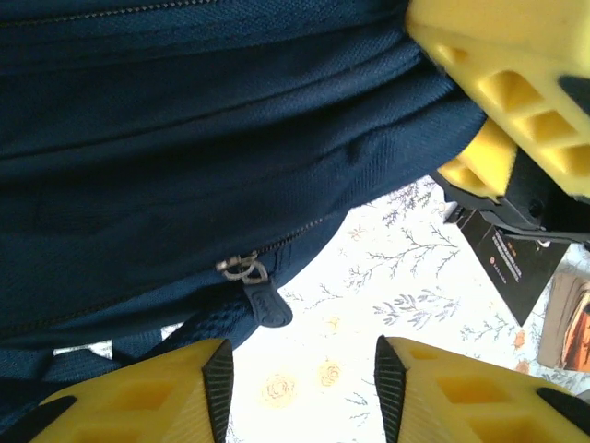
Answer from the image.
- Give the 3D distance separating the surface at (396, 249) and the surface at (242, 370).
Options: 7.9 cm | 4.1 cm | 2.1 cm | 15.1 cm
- 15.1 cm
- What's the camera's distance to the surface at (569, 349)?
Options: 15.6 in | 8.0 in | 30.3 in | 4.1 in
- 15.6 in
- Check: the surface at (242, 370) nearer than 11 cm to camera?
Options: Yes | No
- No
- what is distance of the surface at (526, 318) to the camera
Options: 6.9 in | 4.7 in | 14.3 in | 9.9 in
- 14.3 in
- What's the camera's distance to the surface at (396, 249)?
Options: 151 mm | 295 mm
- 295 mm
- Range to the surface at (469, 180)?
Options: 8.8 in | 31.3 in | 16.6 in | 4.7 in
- 4.7 in
